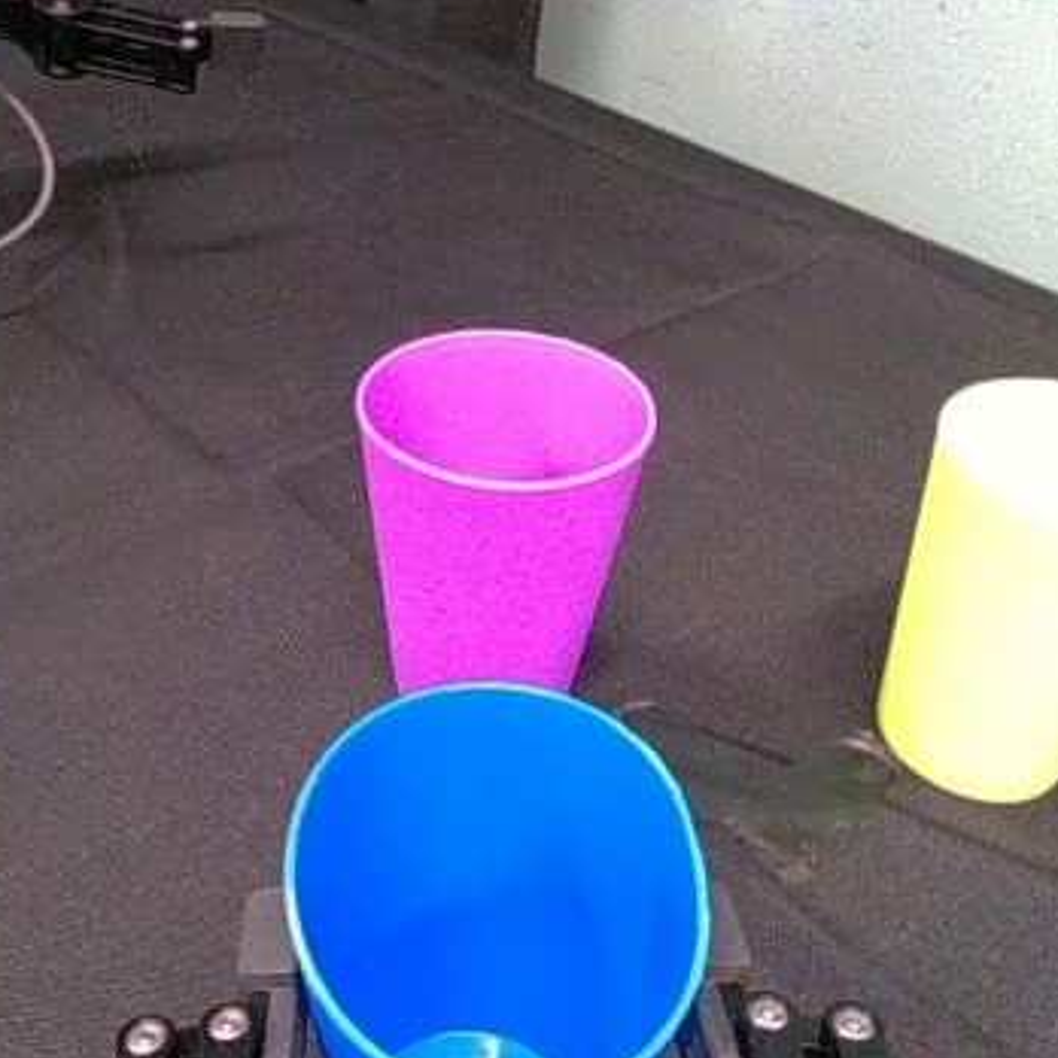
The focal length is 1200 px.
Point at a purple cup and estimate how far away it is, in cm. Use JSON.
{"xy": [506, 533], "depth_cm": 23.8}
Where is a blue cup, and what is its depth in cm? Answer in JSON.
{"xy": [494, 928], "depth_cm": 19.3}
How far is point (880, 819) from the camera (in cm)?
27.3
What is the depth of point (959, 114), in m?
0.77
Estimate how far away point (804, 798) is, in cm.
27.8
